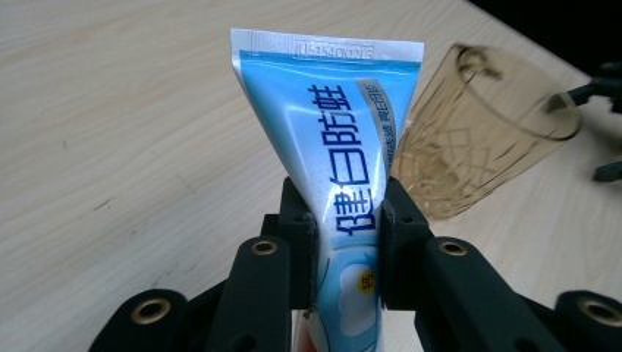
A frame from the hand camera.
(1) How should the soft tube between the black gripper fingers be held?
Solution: Grip it gently so the contents aren't squeezed out.
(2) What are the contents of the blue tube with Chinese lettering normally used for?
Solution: Brushing teeth
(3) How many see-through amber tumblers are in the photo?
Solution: One
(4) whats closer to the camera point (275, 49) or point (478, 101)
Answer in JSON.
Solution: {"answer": "point (275, 49)"}
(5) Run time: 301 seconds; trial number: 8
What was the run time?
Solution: 301 seconds
